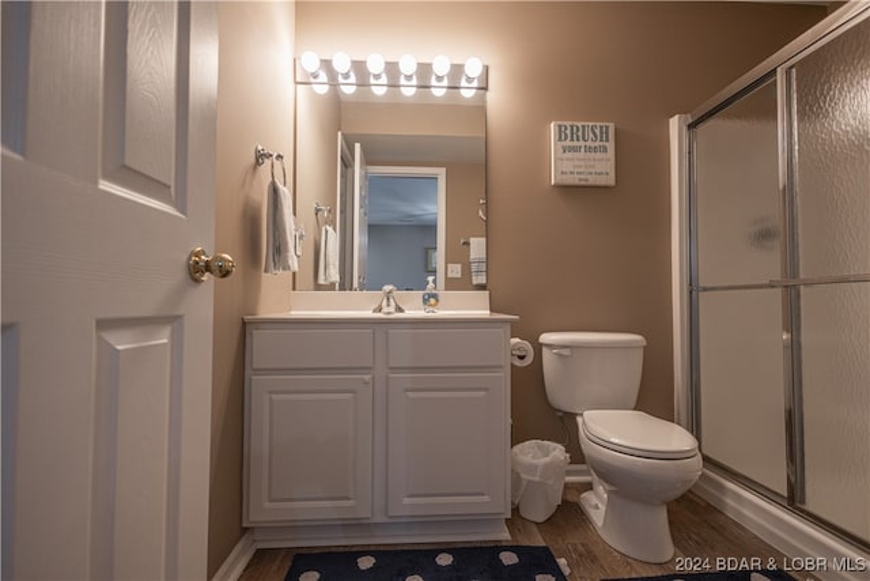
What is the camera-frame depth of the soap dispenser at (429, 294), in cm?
198.6
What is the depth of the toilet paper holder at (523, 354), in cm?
180.5
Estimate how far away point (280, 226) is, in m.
1.51
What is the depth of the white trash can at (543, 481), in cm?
162.4
